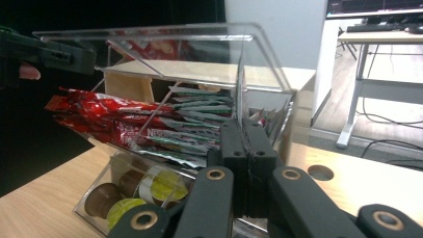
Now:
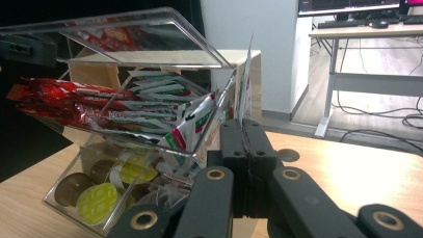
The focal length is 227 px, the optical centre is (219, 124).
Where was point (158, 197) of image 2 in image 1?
hidden
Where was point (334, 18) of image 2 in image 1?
[365, 21]
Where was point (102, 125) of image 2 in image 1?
[141, 144]
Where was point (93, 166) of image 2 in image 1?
[121, 177]
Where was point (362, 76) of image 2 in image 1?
[392, 83]
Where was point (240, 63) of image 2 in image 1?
[299, 89]
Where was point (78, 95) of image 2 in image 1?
[120, 113]
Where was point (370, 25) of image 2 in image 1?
[406, 30]
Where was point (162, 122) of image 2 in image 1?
[205, 145]
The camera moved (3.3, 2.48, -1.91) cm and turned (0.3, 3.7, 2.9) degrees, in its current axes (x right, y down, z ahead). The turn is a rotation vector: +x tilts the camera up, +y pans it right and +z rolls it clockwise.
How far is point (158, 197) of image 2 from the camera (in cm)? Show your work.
Same point in image 1: hidden, so can't triangulate
Depth: about 29.8 cm
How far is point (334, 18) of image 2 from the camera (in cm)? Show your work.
Same point in image 1: (365, 21)
Lens distortion: small
Corrected for the turn = (365, 21) rotated by (-0.3, -3.7, -2.9) degrees = (340, 20)
Shift in x = 340 - 334 = 6 px, too small to triangulate
Depth: about 158.8 cm
